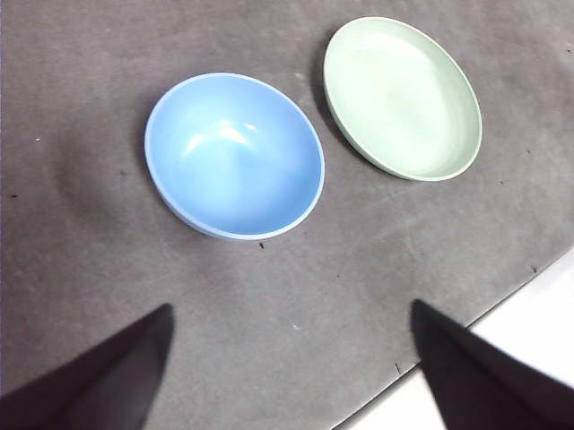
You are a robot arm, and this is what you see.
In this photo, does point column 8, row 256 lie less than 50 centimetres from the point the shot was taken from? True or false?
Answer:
true
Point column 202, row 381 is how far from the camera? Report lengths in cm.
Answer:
29.2 centimetres
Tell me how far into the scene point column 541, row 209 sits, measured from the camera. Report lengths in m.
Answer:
0.504 metres
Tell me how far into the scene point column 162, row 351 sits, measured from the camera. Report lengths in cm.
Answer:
11.4 centimetres
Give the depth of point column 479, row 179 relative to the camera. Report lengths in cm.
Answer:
47.8 centimetres
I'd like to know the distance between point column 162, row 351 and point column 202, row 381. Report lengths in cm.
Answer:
19.7 centimetres
